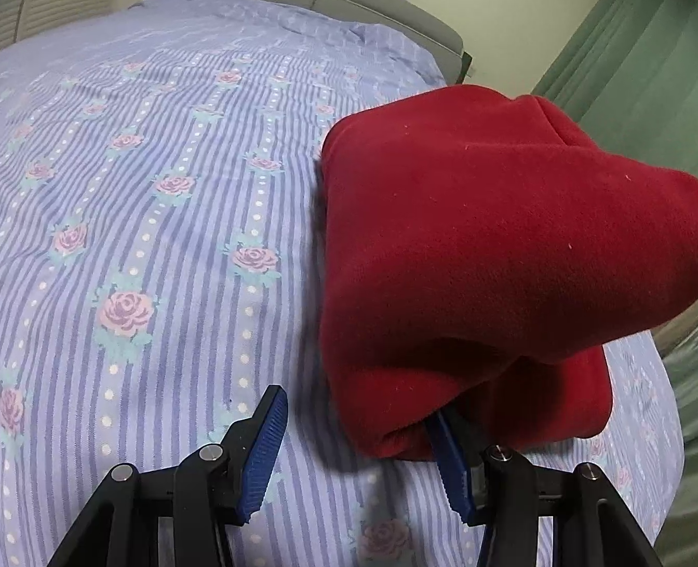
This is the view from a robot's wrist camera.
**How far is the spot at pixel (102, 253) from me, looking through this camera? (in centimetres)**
approximately 10.5cm

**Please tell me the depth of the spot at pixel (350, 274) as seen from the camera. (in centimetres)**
approximately 9.5cm

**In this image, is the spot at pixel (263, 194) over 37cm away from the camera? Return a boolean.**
false

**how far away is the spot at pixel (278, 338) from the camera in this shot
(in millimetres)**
approximately 122mm

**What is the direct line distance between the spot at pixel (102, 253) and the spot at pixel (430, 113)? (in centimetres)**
approximately 16.1cm

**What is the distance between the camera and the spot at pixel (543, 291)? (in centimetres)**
approximately 6.5cm

